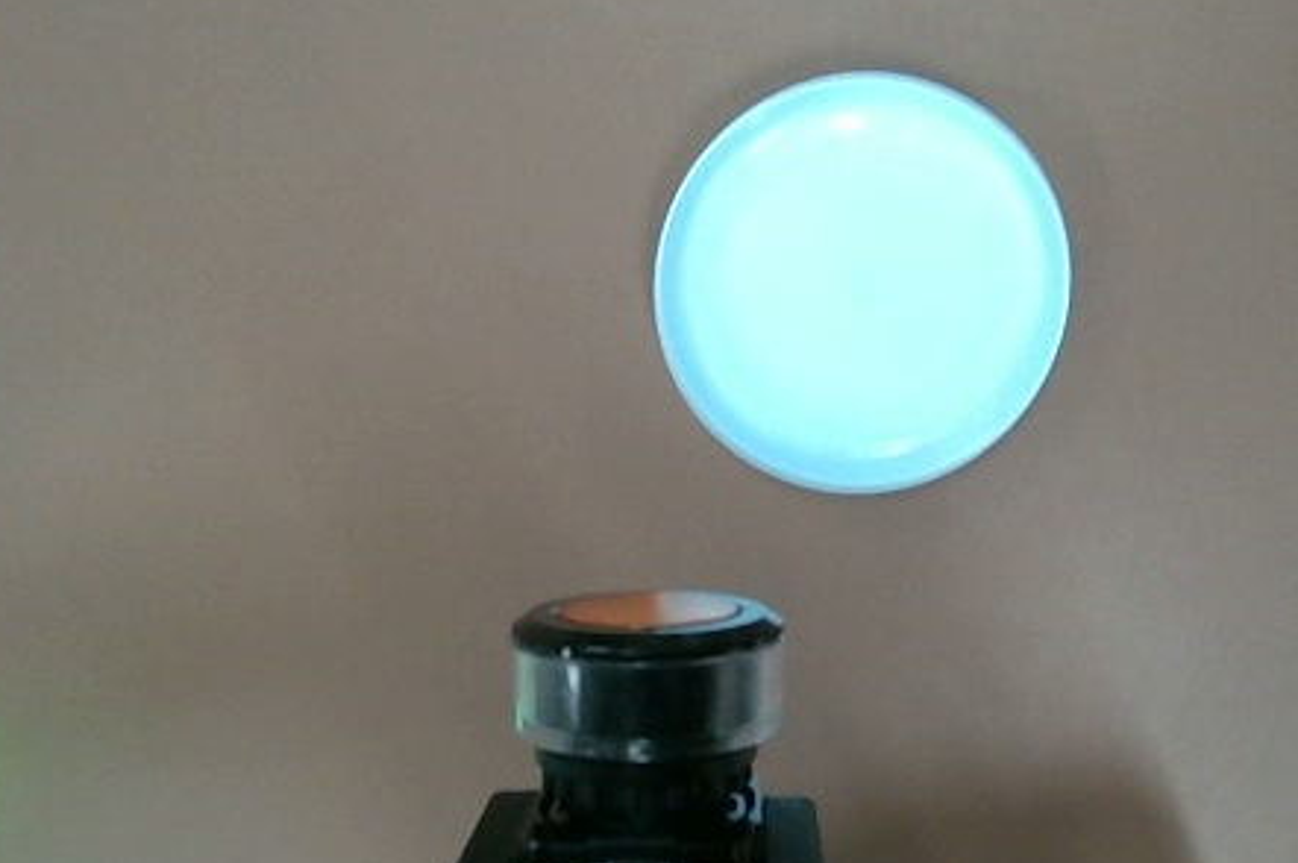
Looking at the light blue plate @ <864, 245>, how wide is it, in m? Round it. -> I'd put it at 0.19 m.
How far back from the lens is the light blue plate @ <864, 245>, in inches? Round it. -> 21 in from the camera.
